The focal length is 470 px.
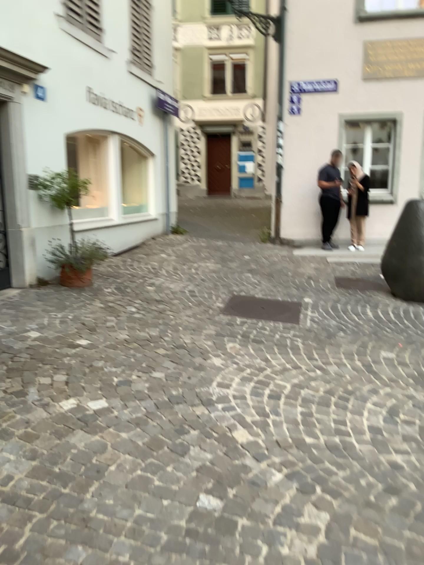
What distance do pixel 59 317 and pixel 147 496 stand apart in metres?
2.62

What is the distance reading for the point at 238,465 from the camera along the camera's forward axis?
2338mm

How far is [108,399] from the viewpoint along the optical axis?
2848 millimetres

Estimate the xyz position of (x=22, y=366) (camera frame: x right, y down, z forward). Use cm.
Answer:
(-131, 59, 321)

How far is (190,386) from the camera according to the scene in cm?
315

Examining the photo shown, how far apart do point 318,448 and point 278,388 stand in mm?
701

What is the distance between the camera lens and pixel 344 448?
2.62 m

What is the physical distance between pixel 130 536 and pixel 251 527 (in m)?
0.50

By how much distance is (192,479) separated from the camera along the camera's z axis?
220 centimetres

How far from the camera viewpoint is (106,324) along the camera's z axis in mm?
4258

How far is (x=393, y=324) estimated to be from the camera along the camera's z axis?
16.1 feet

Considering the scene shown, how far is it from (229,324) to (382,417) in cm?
186

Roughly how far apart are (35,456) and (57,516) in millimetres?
434

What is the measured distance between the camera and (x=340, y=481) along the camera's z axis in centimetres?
232

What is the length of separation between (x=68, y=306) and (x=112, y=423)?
7.79ft

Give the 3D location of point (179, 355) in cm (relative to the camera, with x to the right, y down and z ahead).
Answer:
(-27, 59, 368)

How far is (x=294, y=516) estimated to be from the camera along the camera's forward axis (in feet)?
6.66

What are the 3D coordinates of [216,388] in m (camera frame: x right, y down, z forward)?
(0.02, 0.73, 3.16)
